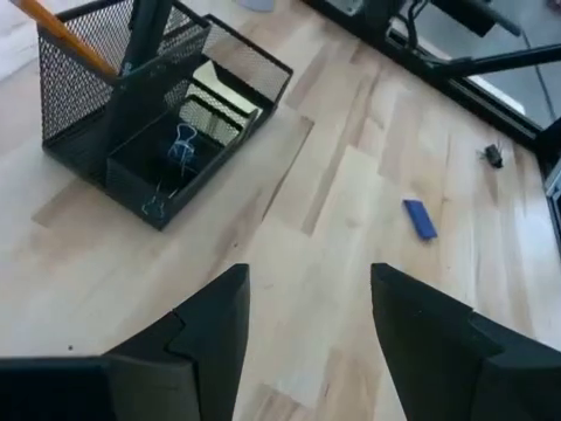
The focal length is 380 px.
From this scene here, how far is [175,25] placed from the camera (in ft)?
0.872

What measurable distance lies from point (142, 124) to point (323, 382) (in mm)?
236

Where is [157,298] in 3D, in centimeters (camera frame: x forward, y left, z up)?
(24.3, 8.0, -5.7)

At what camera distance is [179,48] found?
0.256 metres

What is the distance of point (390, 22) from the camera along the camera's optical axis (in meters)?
0.615

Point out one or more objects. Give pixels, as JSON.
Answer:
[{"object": "mesh organizer", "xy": [151, 107]}]

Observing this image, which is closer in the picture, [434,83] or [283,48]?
[283,48]

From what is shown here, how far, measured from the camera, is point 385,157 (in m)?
0.452

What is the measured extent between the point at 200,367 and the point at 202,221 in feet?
0.776

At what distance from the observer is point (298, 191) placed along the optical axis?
355mm

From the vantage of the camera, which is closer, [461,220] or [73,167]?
[73,167]

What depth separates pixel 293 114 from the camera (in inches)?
16.79

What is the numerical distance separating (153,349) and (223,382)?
22 mm

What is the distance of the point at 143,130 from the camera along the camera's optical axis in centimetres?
30.7

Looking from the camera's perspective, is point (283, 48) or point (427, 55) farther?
point (427, 55)

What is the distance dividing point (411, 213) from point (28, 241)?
1.128ft

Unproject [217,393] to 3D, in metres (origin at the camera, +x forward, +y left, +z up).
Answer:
(0.072, 0.012, -0.035)

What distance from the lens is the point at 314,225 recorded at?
13.33 inches
